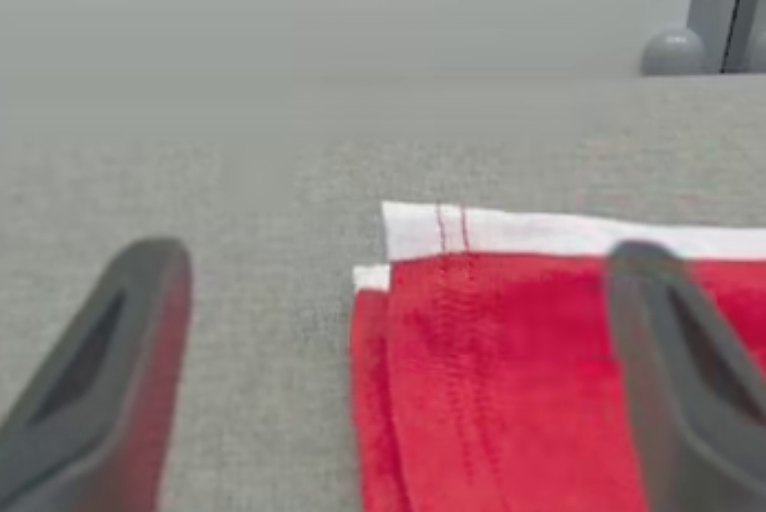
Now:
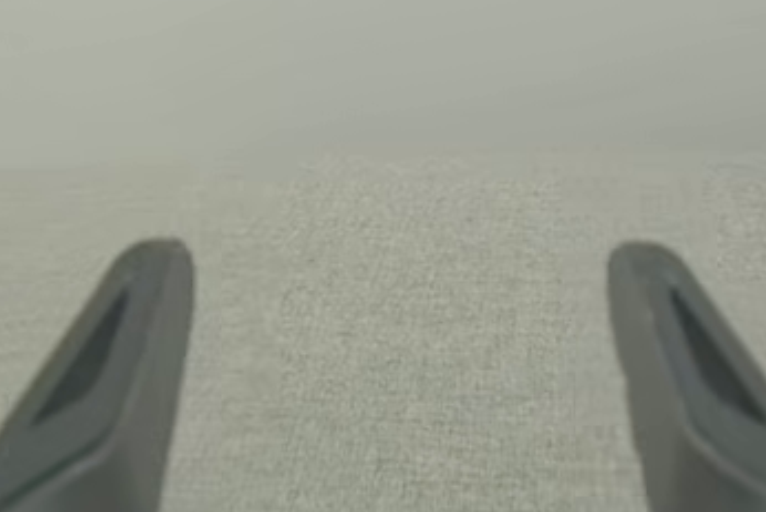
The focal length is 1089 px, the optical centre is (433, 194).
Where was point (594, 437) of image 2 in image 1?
hidden
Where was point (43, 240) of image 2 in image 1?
out of view
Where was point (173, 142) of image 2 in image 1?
out of view
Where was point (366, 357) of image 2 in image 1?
out of view
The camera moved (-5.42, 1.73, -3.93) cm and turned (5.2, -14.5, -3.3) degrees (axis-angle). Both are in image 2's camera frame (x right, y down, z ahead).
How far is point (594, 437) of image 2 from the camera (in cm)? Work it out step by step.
Same point in image 1: hidden, so can't triangulate
Estimated depth: about 26.4 cm
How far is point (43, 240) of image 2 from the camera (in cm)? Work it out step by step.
Same point in image 1: out of view, so can't triangulate
Estimated depth: about 39.3 cm
